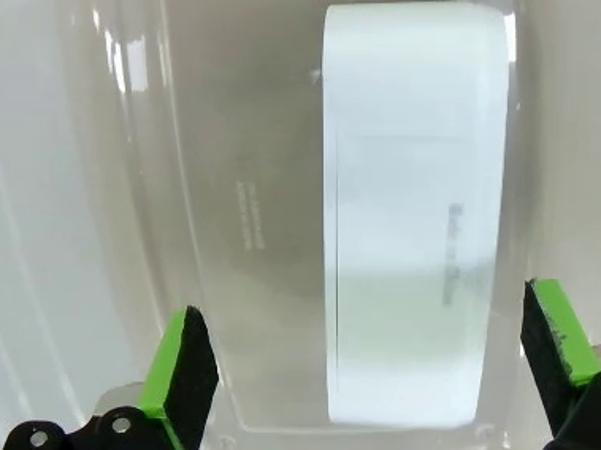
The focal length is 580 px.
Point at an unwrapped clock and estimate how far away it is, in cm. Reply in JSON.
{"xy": [414, 236], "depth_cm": 14.9}
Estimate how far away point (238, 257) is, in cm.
23.3
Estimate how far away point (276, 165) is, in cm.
22.2
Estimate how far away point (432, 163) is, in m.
0.143
